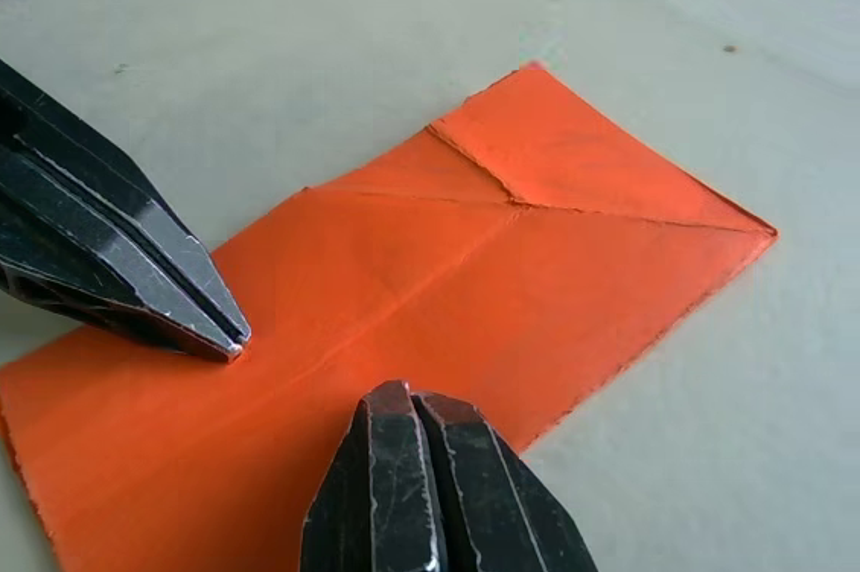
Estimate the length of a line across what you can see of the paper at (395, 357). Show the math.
Physical size ≈ 14.6 cm
Edge pixels: (58, 556), (695, 181)
Apparent size = √((695 - 58)² + (556 - 181)²) = 739 px
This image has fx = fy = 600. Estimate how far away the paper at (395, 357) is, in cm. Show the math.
Distance from the camera = focal length × physical size / apparent size = 600 × 14.6 / 739 = 11.9 cm
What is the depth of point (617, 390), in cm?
10.6
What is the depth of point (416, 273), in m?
0.122
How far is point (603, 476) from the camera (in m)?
0.100
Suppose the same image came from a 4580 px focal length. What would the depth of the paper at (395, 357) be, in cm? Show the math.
Distance from the camera = focal length × physical size / apparent size = 4580 × 14.6 / 739 = 90.5 cm
